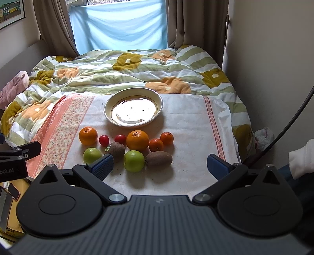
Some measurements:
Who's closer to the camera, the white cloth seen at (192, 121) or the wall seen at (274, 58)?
The white cloth is the nearer one.

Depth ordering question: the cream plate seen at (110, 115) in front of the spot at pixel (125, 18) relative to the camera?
Yes.

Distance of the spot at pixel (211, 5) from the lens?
Roughly 100.9 centimetres.

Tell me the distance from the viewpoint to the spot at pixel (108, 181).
Close to 33.0 centimetres.

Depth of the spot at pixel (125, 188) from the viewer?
Close to 31.9 centimetres.

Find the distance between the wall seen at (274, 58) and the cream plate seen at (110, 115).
Close to 95.8 centimetres.

